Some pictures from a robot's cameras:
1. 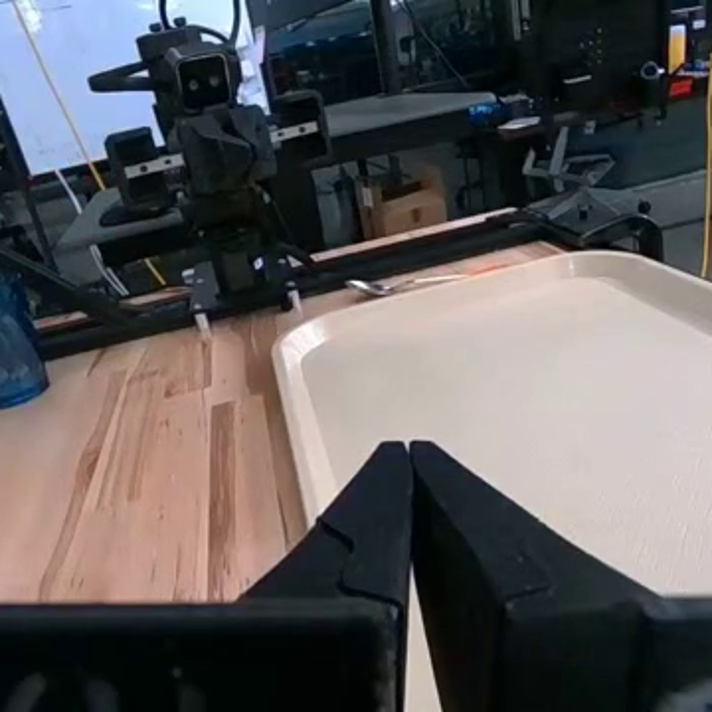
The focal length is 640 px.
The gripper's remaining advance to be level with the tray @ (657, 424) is 26.3 cm.
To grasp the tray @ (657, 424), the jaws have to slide right.
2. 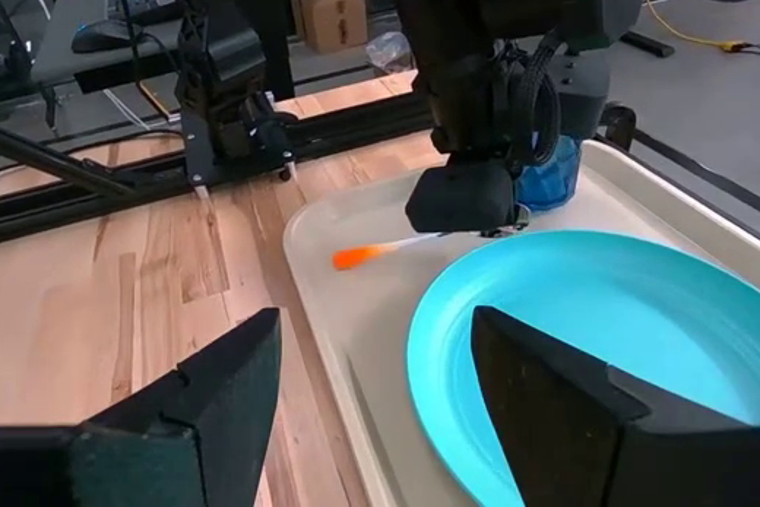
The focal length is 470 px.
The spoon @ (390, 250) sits 44.0 cm from the camera.
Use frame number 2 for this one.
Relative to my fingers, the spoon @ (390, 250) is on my right.
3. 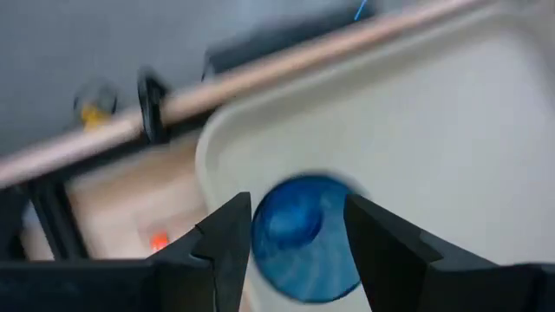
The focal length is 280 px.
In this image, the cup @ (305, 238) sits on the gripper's right.
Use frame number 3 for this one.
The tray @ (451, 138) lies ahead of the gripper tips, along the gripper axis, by 22.5 cm.
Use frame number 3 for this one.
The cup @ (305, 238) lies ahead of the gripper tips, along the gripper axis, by 16.0 cm.
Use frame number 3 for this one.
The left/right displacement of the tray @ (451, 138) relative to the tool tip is 19.4 cm to the right.
